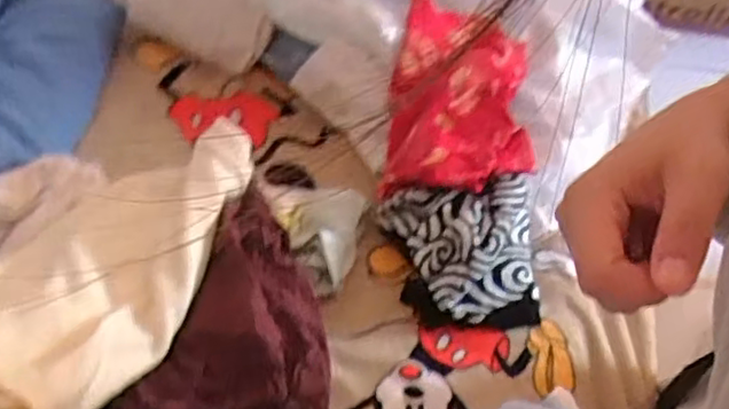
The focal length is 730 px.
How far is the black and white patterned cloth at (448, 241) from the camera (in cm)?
78.0
